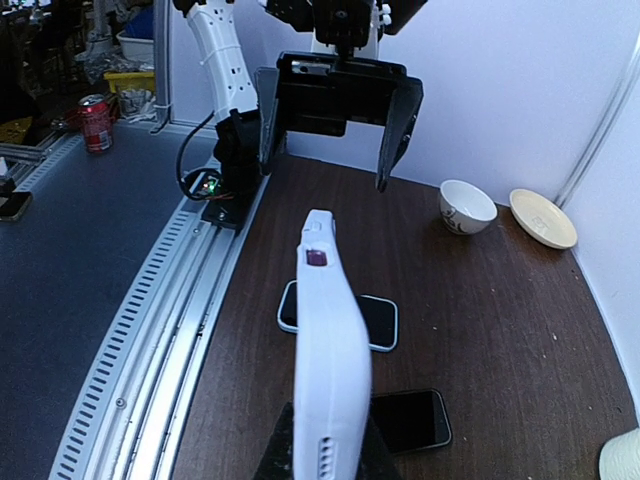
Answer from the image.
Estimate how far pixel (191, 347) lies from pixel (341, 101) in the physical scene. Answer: 308 millimetres
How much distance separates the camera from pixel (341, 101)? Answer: 251 millimetres
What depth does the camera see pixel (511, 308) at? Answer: 495 millimetres
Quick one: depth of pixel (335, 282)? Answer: 72 millimetres
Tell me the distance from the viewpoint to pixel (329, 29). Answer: 194 millimetres
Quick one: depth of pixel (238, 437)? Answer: 300 millimetres
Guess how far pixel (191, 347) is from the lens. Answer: 361 millimetres
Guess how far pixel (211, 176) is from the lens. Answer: 593 millimetres
